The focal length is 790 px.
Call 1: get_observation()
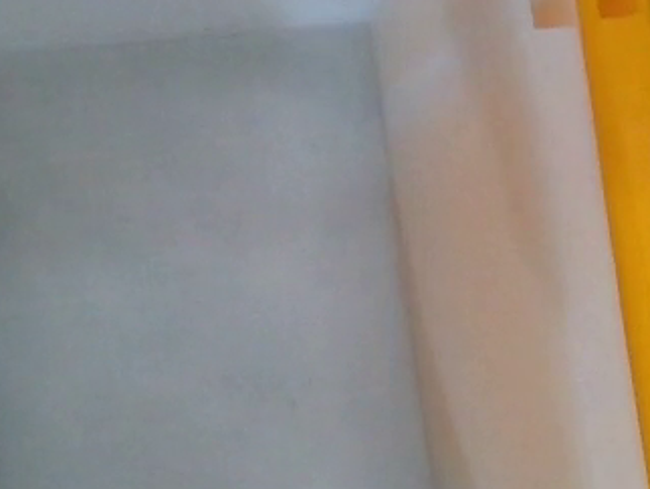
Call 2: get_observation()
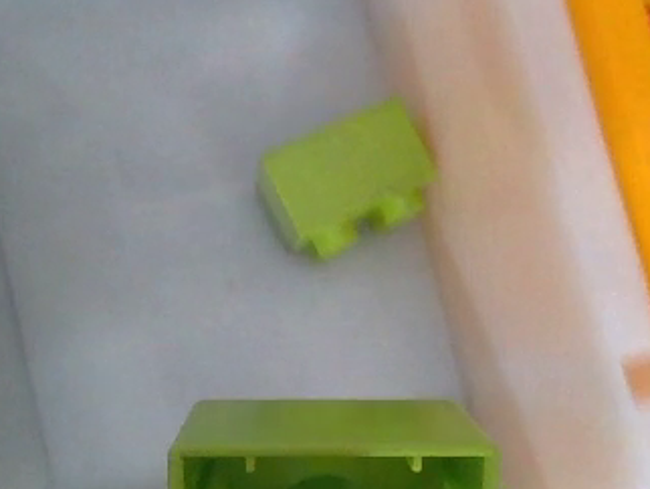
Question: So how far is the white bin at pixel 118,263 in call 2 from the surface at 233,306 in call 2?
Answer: ~1.1 inches

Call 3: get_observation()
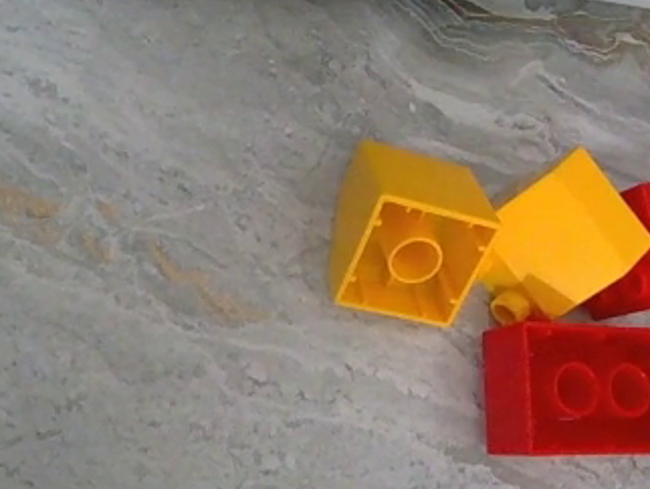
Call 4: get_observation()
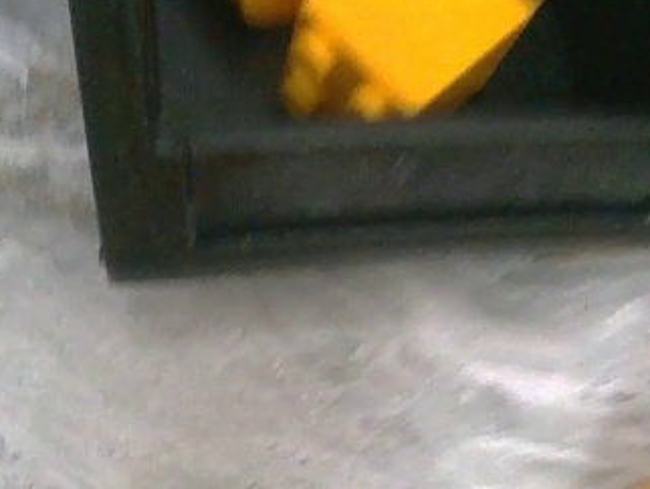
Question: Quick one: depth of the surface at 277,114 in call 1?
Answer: ~7.4 inches

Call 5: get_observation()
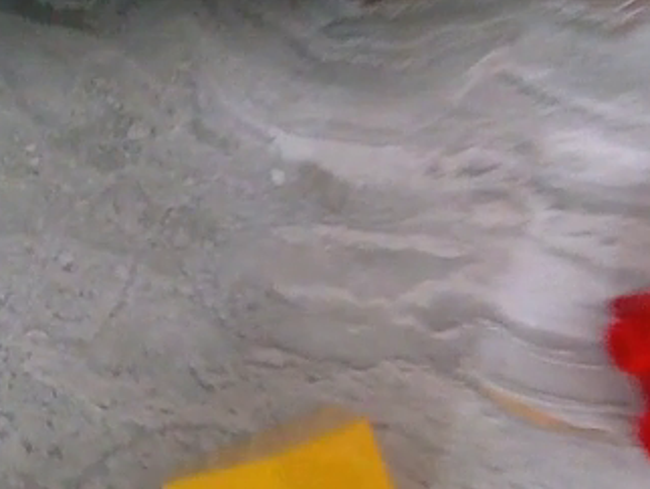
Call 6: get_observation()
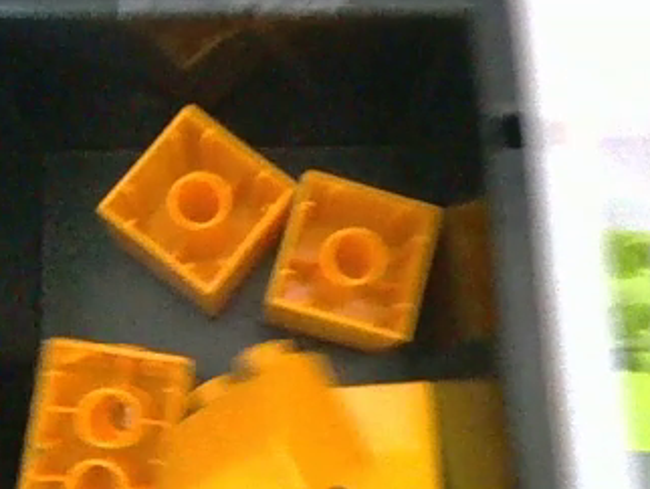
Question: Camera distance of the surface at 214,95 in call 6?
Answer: ~7.4 inches

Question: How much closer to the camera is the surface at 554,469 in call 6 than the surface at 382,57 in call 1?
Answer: 1.8 inches

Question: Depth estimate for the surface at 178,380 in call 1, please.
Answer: ~7.1 inches

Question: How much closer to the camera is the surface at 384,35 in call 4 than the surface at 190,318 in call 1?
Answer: 1.0 inches

